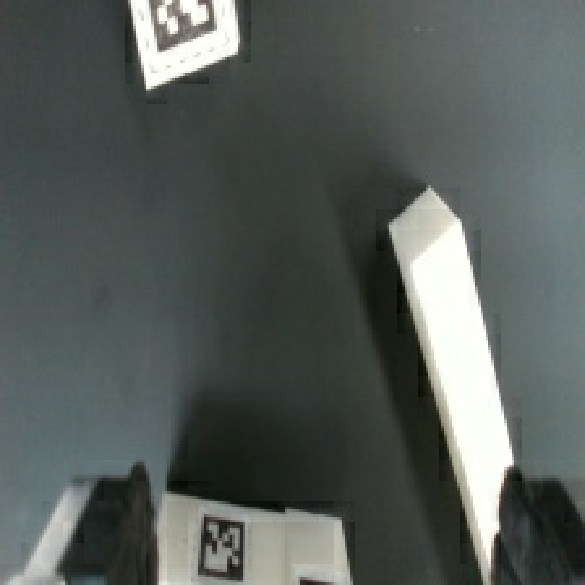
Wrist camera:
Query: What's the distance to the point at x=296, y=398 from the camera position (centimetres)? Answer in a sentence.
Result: The estimated depth of the point at x=296, y=398 from the camera is 20.1 cm.
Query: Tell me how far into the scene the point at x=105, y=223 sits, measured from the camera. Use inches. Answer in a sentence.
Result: Relative to the camera, the point at x=105, y=223 sits at a depth of 6.9 in.
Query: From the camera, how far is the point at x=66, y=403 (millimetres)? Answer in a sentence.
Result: The z-distance from the camera to the point at x=66, y=403 is 190 mm.
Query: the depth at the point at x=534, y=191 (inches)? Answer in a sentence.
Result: In camera coordinates, the point at x=534, y=191 has a depth of 7.5 in.
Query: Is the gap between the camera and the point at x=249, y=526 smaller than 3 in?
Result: no
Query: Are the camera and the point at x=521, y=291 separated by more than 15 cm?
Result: yes
